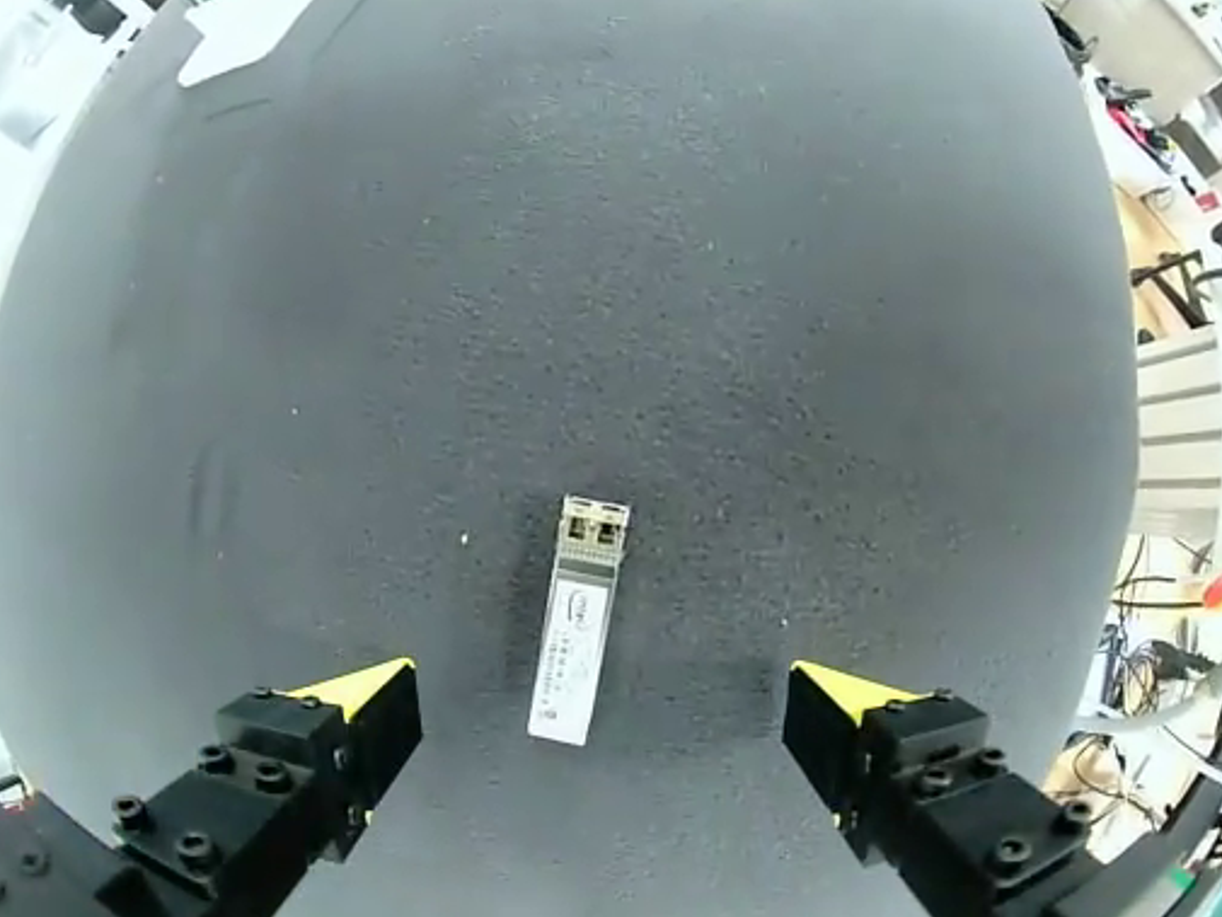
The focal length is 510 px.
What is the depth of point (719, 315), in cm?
11.1
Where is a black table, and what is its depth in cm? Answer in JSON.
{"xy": [601, 206], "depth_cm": 11.4}
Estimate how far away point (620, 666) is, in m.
0.110
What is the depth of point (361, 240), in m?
0.119
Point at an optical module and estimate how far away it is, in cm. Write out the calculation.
Location: (577, 620)
Edges: (544, 616), (609, 627)
Size in the image = √((609 - 544)² + (627 - 616)²) = 66 px
True size ≈ 1.4 cm
Distance = focal length × true size / size in the image = 510 × 1.4 / 66 = 10.8 cm
